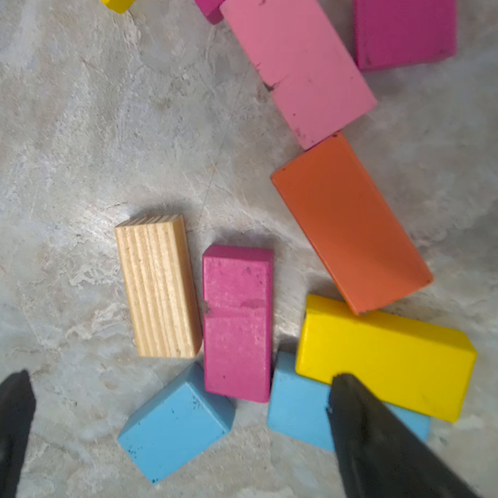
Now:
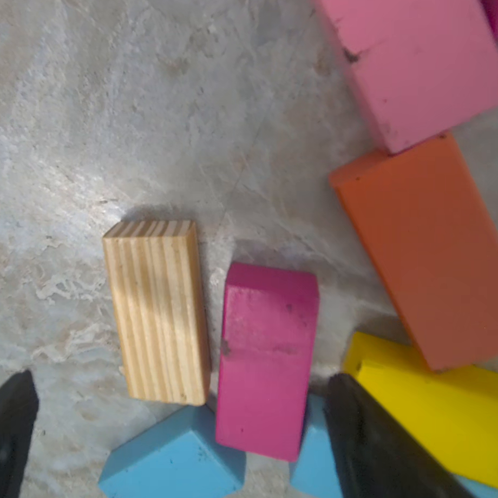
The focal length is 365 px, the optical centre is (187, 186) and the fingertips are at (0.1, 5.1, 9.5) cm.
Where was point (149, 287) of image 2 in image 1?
[149, 262]
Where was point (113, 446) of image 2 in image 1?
[130, 412]
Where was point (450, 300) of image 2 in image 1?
[360, 255]
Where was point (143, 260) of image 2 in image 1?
[143, 242]
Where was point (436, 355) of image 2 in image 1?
[356, 300]
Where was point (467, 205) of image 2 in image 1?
[360, 183]
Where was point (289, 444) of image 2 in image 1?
[261, 386]
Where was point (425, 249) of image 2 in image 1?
[337, 218]
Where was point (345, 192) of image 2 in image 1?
[276, 180]
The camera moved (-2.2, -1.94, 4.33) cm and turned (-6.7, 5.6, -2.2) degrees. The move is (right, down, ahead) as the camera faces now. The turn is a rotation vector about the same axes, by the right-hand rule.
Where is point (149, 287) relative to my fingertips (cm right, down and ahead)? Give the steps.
Match in image 1: (149, 262)
Lens distortion: small
Corrected for the turn = (149, 262) rotated by (6.7, -5.6, 2.2) degrees = (111, 217)
Parallax in y = 217 - 287 = -70 px
Pixels from centre = 217 - 186 = 31 px
Depth = (focal length * move down - pixels from centre * move ahead) / parallax = (365 * (-1.94) - 31 * 4.33) / (-70) = (-708.1 - 134.23) / (-70) = -842.33 / (-70) = 12.0 cm
Right of the camera ≈ -1.2 cm
Down from the camera ≈ 3.1 cm
Offset = (right, down, depth) - fingertips = (-1.2, 3.1, 12.0) - (0.1, 5.1, 9.5) = (-1.3, -2.0, 2.5) cm
Would closing now pinch that exact spot? no
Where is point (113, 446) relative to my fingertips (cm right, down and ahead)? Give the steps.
Match in image 1: (130, 412)
Lens distortion: small
Corrected for the turn = (130, 412) rotated by (6.7, -5.6, 2.2) degrees = (90, 358)
Parallax in y = 358 - 446 = -88 px
Pixels from centre = 358 - 186 = 172 px
Depth = (focal length * move down - pixels from centre * move ahead) / parallax = (365 * (-1.94) - 172 * 4.33) / (-88) = (-708.1 - 744.76) / (-88) = -1452.86 / (-88) = 16.5 cm
Right of the camera ≈ -3.3 cm
Down from the camera ≈ 11.0 cm
Offset = (right, down, depth) - fingertips = (-3.3, 11.0, 16.5) - (0.1, 5.1, 9.5) = (-3.4, 5.9, 7.0) cm
Would closing now pinch that exact spot? no
